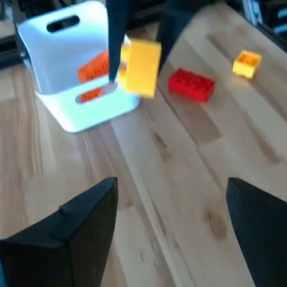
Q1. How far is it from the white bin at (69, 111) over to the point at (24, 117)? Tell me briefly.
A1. About 11.1 cm, straight-line.

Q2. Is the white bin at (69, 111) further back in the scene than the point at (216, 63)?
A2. No

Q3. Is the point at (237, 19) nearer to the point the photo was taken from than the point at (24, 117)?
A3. No

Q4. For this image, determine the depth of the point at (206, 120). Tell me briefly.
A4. 36.2 cm.

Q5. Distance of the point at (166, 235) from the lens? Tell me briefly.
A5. Roughly 27.7 cm from the viewpoint.

